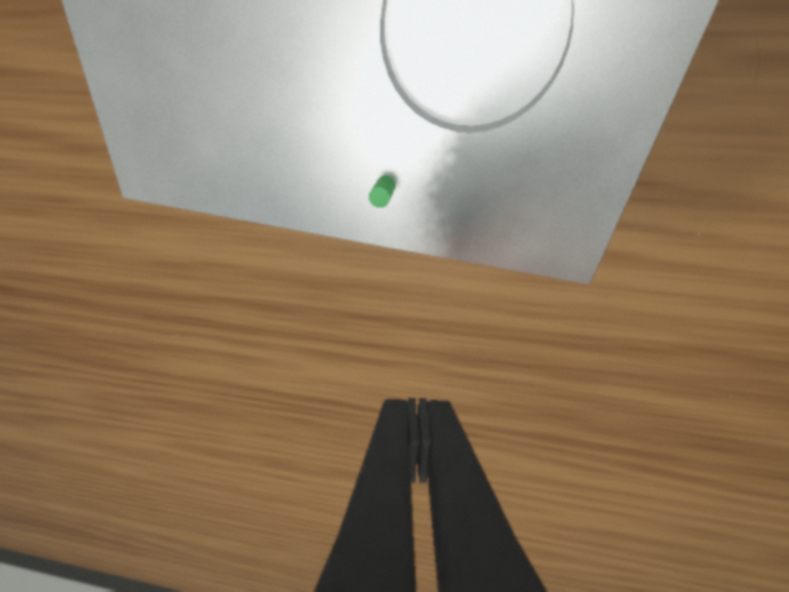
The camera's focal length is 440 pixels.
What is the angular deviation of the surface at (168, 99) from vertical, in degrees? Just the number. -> 90
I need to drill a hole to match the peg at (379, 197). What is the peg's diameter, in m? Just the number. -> 0.007
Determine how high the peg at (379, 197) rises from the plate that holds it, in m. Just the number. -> 0.009
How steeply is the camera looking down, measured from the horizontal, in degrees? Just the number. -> 51
